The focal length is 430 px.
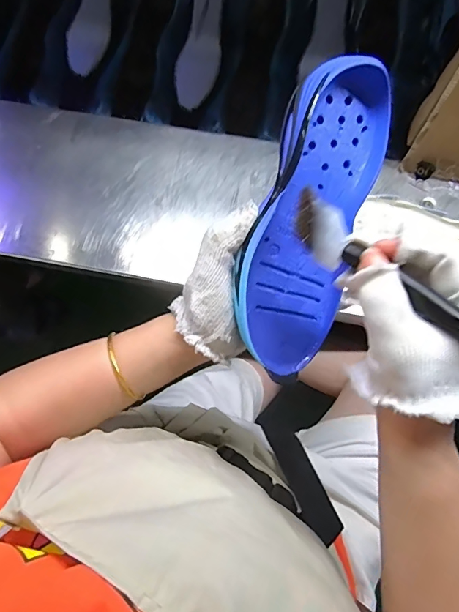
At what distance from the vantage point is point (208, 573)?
20.2 centimetres

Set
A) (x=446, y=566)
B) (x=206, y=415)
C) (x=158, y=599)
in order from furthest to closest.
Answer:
(x=206, y=415) → (x=446, y=566) → (x=158, y=599)

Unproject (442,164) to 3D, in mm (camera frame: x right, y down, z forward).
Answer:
(287, -191, 578)

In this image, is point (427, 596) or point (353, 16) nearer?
point (427, 596)

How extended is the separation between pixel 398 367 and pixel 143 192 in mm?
474

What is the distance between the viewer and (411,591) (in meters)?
0.277

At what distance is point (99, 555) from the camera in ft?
0.648

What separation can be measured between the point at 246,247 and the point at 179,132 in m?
0.396

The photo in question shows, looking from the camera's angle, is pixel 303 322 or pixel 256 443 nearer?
pixel 303 322

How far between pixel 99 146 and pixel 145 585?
58.4 cm

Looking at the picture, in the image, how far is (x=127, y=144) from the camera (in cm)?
62.6

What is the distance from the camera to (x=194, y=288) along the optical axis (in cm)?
32.0

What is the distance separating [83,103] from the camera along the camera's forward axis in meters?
0.691

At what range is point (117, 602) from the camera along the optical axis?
0.177 m

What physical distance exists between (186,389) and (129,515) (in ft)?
1.333

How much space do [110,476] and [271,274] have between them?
18.0 centimetres

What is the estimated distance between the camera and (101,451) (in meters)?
0.271

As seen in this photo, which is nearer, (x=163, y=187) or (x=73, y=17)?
(x=163, y=187)

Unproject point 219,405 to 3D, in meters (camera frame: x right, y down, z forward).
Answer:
(-0.015, 0.143, 0.622)

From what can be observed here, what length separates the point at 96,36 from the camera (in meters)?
0.701

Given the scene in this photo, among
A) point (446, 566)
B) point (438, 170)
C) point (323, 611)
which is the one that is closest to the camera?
point (323, 611)

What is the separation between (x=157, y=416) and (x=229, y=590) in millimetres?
277

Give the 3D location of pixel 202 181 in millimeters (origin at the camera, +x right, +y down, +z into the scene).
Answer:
(-39, -179, 613)
